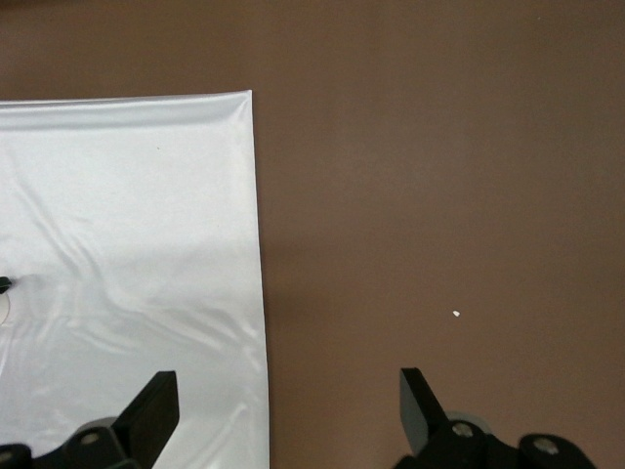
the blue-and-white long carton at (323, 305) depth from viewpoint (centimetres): can't see any blue-and-white long carton
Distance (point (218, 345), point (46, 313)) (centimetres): 28.3
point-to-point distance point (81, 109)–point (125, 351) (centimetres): 38.4
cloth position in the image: (126, 214)
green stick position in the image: not in view
